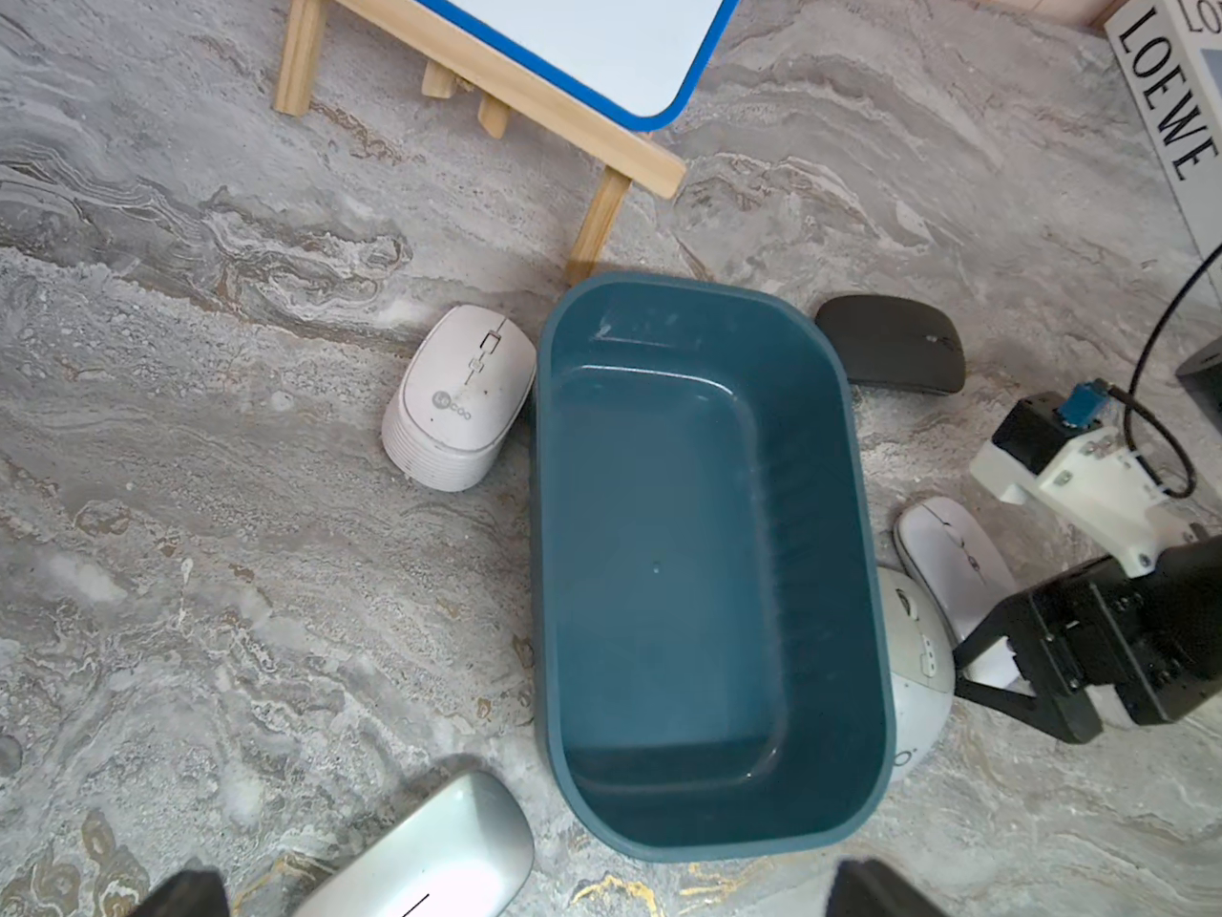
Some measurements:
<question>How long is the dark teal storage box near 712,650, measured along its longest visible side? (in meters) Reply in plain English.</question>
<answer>The length of the dark teal storage box near 712,650 is about 0.241 m.</answer>
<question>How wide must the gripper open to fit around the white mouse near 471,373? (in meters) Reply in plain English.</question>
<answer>A gripper closing on the white mouse near 471,373 needs an opening of about 0.055 m.</answer>
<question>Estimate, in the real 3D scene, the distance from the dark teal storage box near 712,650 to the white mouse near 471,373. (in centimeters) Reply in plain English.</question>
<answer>The estimated distance from the white mouse near 471,373 to the dark teal storage box near 712,650 is 18.3 cm.</answer>
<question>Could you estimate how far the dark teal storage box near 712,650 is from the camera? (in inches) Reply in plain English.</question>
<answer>The dark teal storage box near 712,650 lies at roughly 13.3 in from the camera.</answer>
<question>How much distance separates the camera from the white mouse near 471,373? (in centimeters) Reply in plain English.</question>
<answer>The distance between the lens and the white mouse near 471,373 is 31.0 cm.</answer>
